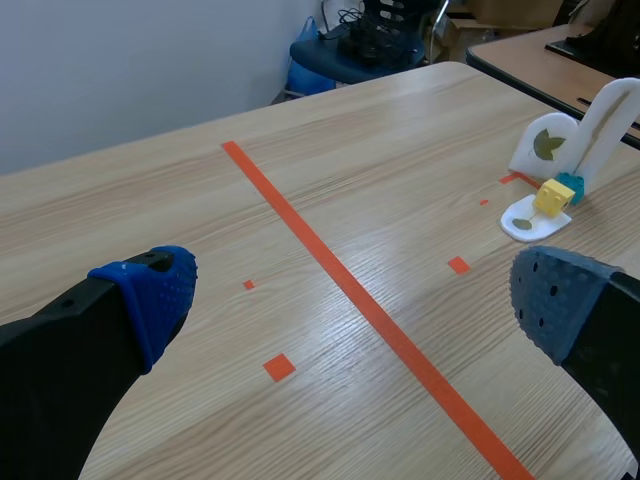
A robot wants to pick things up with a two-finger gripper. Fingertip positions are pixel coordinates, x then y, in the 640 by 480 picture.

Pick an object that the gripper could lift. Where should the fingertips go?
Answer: [[515, 193], [577, 226]]

